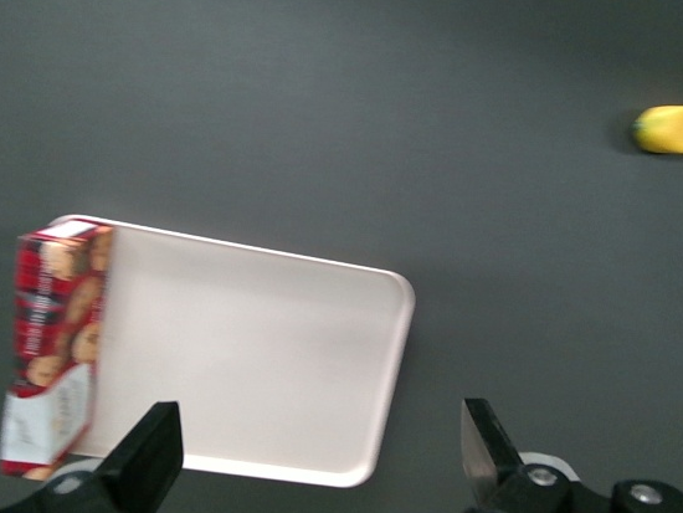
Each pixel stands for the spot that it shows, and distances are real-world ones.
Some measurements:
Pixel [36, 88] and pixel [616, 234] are 0.609 m apart.
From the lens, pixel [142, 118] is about 0.473 m away.
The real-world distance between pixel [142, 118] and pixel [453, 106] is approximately 0.309 m.
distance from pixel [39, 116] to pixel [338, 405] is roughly 0.422 m
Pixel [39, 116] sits 0.467 m from the camera.
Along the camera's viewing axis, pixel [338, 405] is 0.535 m out.
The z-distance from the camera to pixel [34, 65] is 0.458 m.
